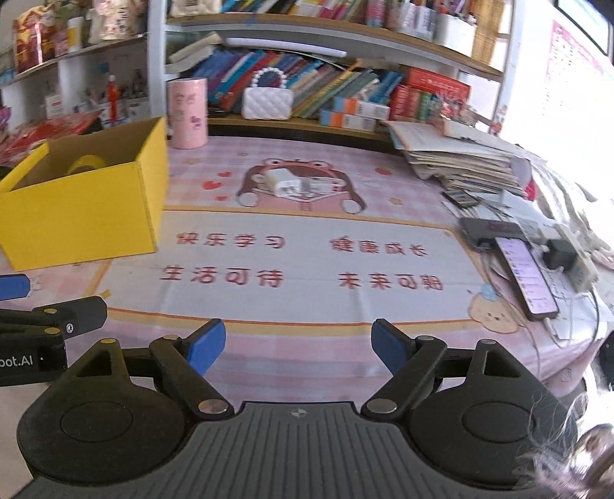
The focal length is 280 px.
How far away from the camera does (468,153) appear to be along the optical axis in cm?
49.8

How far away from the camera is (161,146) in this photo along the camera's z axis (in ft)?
1.24

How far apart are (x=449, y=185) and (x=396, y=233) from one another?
0.27 metres

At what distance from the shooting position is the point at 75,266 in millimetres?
282

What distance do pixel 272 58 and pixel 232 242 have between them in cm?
57.2

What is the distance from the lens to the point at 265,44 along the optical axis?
57.8 cm

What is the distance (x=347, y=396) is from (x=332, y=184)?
38.0cm

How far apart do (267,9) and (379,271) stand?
70.3cm

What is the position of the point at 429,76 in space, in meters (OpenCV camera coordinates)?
(0.386, -0.517, 0.648)

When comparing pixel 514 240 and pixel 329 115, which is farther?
pixel 329 115

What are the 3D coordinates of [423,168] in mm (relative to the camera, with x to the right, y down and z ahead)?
(279, -189, 563)

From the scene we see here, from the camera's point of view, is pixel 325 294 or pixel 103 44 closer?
pixel 325 294

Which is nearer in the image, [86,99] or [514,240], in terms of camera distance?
[514,240]

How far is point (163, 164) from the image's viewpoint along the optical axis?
0.41 m

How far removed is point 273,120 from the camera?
67.8 cm

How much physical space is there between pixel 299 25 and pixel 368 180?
0.45 metres

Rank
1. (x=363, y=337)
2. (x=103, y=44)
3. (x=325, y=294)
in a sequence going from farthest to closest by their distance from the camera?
1. (x=103, y=44)
2. (x=325, y=294)
3. (x=363, y=337)

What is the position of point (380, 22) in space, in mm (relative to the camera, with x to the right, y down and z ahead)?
(213, -583, 521)

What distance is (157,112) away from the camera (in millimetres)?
635

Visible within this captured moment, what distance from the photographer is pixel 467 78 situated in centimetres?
74.2

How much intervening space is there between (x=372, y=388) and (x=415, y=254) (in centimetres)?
21.1

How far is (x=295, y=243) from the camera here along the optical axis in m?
0.36

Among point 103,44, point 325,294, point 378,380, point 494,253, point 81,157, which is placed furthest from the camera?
point 103,44
